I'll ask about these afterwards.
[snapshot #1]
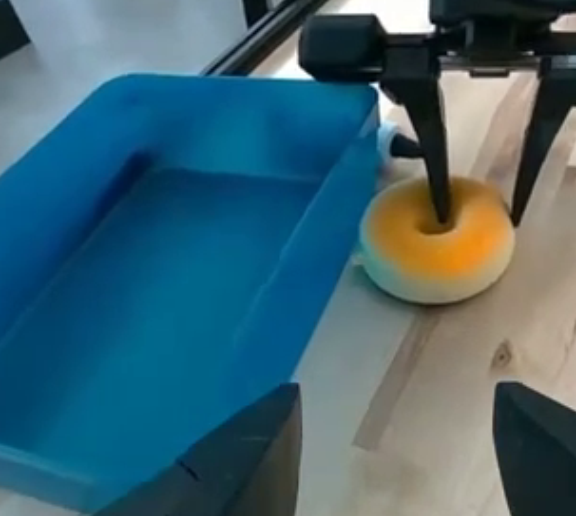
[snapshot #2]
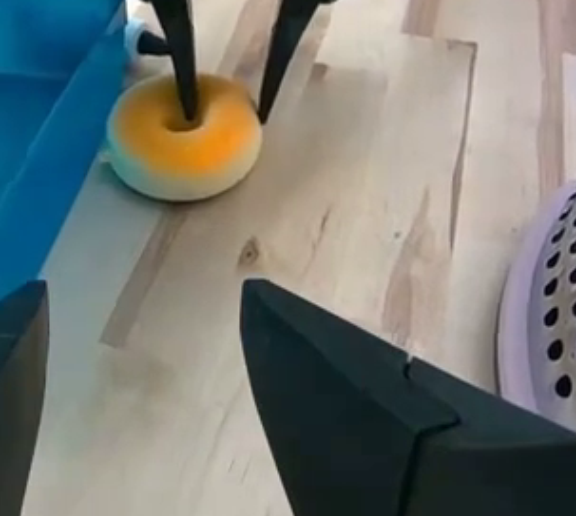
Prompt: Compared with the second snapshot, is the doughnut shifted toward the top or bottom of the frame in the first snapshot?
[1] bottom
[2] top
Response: 1

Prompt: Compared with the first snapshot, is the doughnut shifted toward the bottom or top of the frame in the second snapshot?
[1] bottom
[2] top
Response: 2

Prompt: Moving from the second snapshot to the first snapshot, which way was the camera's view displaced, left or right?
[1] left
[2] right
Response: 1

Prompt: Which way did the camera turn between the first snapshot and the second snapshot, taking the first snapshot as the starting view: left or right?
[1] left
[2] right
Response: 2

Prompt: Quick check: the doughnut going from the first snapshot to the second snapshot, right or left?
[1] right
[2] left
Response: 2

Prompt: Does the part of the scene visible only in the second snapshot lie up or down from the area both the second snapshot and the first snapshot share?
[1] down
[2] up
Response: 1

